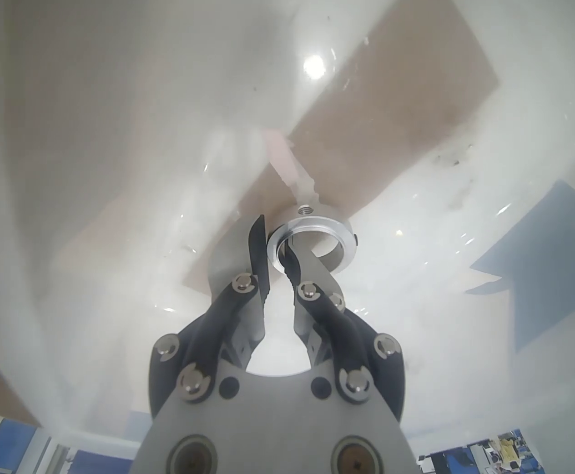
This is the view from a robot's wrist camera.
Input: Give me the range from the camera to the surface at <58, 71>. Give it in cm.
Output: 8.0 centimetres.
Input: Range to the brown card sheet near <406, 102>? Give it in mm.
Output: 104 millimetres.
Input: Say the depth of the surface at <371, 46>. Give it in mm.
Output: 90 millimetres.
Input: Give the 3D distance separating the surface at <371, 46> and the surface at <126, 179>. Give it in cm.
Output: 13.9 centimetres.
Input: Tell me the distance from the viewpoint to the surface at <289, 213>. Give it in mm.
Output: 129 millimetres.
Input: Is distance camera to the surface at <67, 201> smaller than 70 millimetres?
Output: No.
